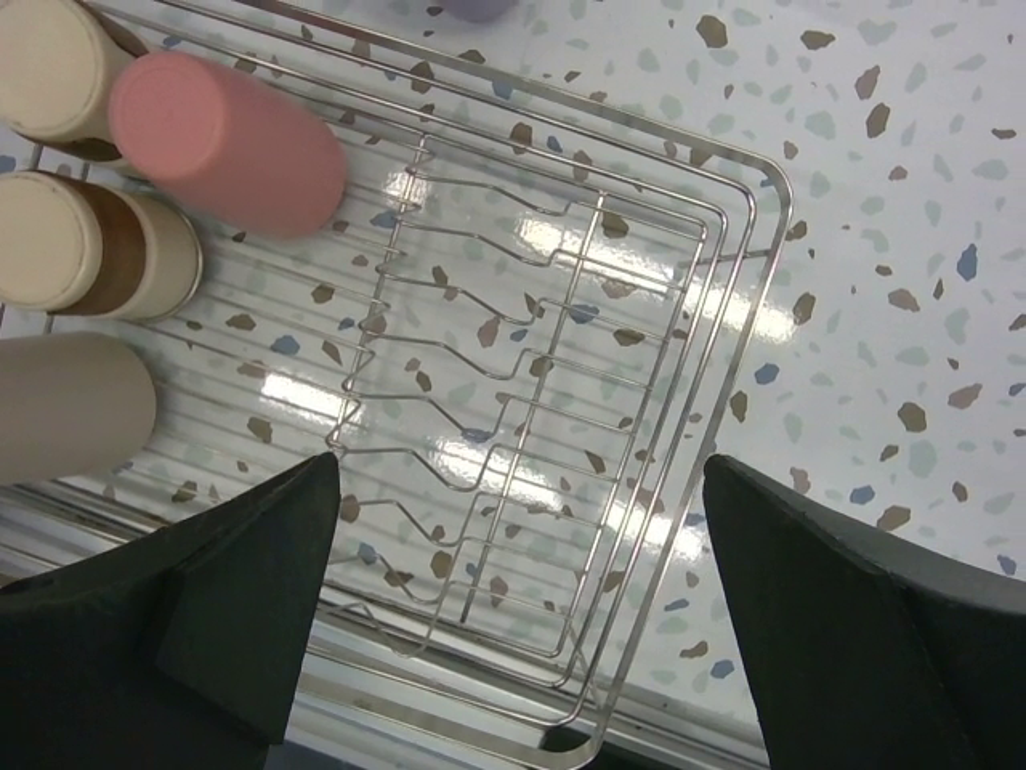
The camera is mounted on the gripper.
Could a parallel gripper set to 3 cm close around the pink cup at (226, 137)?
No.

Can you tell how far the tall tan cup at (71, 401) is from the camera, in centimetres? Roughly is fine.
I'd say 32 cm.

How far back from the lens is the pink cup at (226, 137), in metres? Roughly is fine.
0.26 m or so.

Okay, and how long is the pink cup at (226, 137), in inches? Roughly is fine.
Roughly 5 in.

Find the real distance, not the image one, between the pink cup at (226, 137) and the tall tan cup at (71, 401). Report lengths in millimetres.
approx 166 mm

